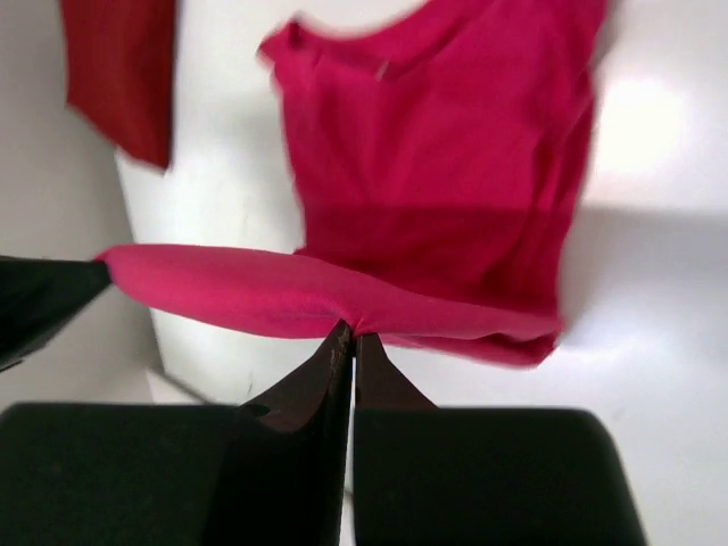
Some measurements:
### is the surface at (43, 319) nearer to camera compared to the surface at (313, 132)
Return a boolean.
True

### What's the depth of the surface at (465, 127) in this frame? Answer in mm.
Approximately 270 mm

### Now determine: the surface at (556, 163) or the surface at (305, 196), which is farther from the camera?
The surface at (305, 196)

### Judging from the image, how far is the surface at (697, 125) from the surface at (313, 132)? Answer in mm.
Approximately 252 mm

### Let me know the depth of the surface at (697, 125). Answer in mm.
Approximately 204 mm

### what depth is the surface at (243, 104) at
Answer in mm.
Approximately 417 mm

